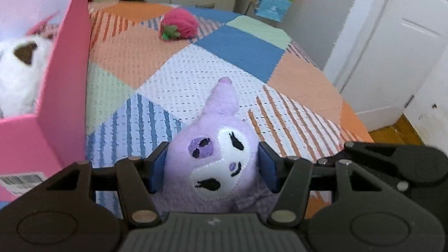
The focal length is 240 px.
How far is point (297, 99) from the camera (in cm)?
31.0
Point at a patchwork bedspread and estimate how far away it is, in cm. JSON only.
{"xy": [194, 73], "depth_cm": 30.7}
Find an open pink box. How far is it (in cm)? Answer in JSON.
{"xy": [19, 86], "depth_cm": 13.8}
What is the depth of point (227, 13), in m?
0.503
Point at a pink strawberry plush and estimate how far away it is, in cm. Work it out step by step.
Location: (178, 24)
Edges: (159, 25), (198, 22)
Size in pixels = √((198 − 159)² + (25 − 22)²) = 39 px
Real size ≈ 5.8 cm
Depth = focal length × real size / size in pixels = 240 × 5.8 / 39 = 35.7 cm
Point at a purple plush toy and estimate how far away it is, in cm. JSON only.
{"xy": [210, 150], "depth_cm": 13.2}
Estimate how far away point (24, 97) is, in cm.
14.1
